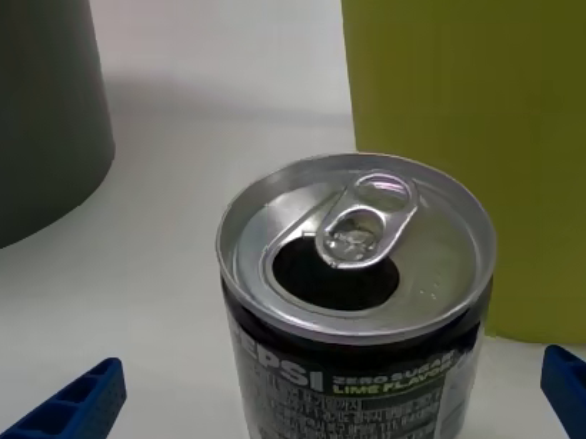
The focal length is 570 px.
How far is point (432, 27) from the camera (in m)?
0.152
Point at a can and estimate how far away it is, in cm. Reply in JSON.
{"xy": [356, 322], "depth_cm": 9.1}
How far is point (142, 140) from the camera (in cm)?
33.7
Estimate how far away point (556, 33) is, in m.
0.134
